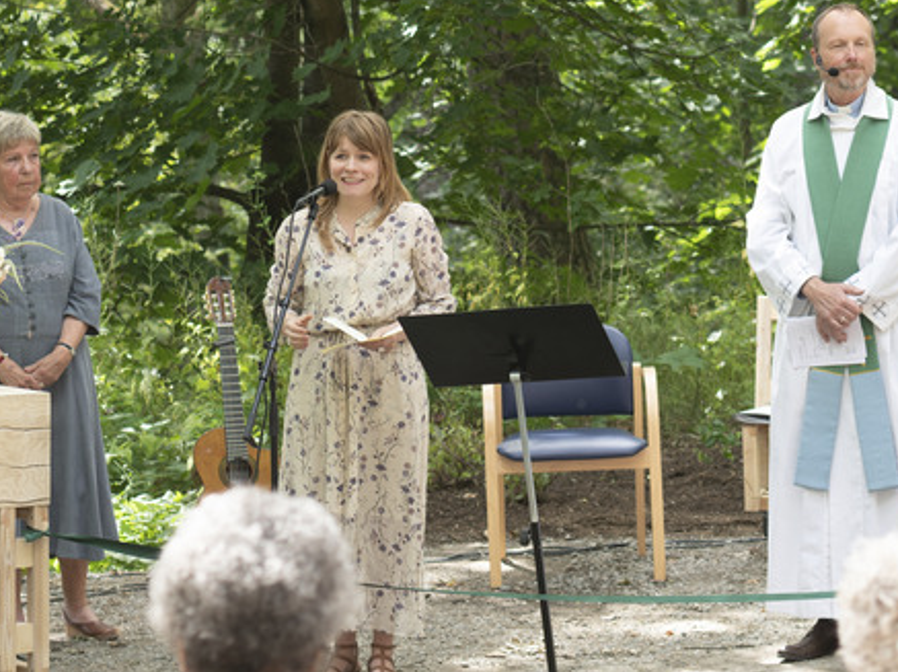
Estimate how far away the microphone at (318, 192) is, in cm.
1037.0
